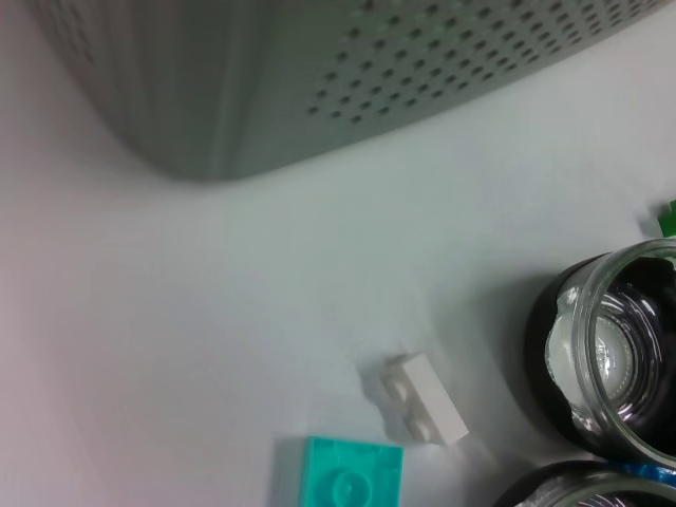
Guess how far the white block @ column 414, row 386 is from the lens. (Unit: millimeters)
About 217 millimeters from the camera.
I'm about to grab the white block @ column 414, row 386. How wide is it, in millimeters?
Around 15 millimeters across.
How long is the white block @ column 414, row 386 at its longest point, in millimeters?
About 31 millimeters.
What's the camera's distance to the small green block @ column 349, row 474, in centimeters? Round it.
That's 21 centimeters.
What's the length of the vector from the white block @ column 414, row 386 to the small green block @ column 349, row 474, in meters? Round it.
Straight line: 0.04 meters.
